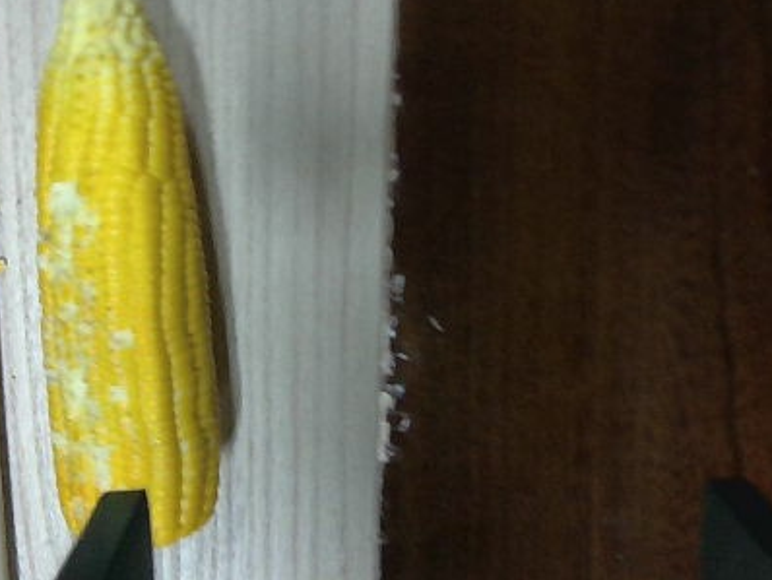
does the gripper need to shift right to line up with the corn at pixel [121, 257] No.
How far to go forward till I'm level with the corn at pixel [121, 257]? ~100 millimetres.
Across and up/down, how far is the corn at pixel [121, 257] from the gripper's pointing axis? 78 millimetres left; 25 millimetres up.
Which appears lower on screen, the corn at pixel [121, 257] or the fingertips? The fingertips.
